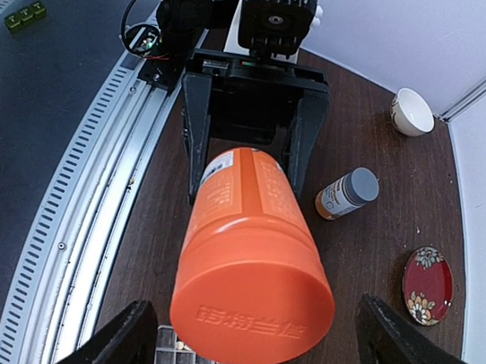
Query: Along the direction of approach, how far does the grey cap lie ahead of the tips (inches)?
Result: 11.6 in
Query: Tell me whether the orange bottle is above or below the gripper axis in the wrist view, and how far. [inches]
Result: up 0.6 in
Query: What direction, left or right, puts the gripper in line with the grey cap?
Result: right
Query: What distance separates the orange bottle from the camera (inches)?
Result: 3.1 in
